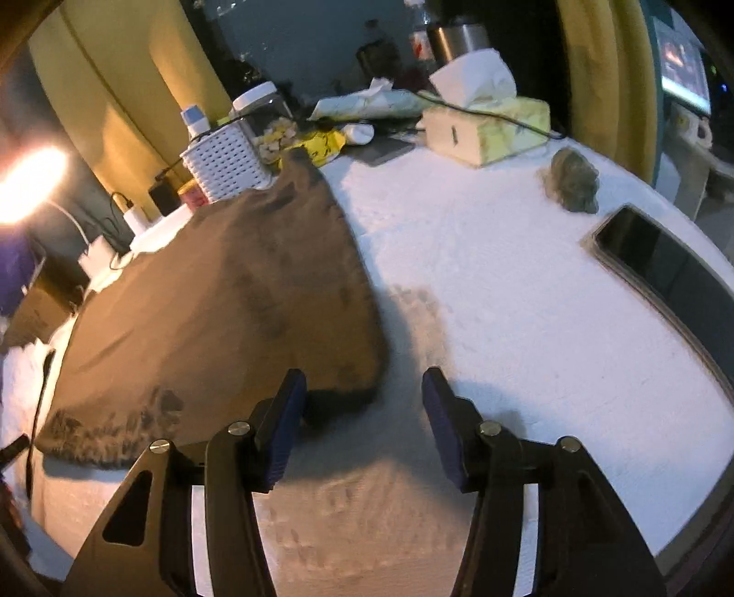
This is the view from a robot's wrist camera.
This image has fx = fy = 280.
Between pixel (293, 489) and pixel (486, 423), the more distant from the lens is pixel (293, 489).
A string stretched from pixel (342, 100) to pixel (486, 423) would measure 14.7 inches.
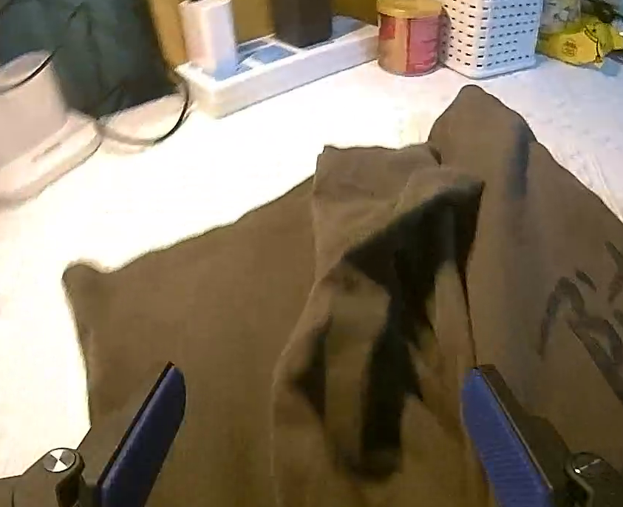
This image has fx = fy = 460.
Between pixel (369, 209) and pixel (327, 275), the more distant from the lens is pixel (369, 209).
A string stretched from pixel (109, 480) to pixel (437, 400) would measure 4.7 inches.
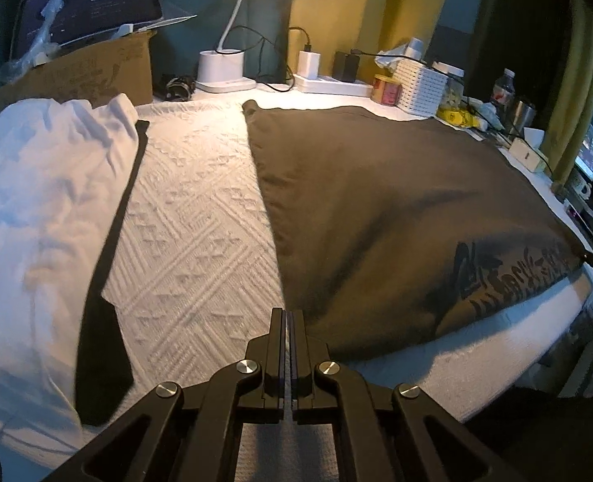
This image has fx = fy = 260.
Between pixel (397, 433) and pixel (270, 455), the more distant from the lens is pixel (270, 455).
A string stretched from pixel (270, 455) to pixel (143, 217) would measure 6.8 inches.
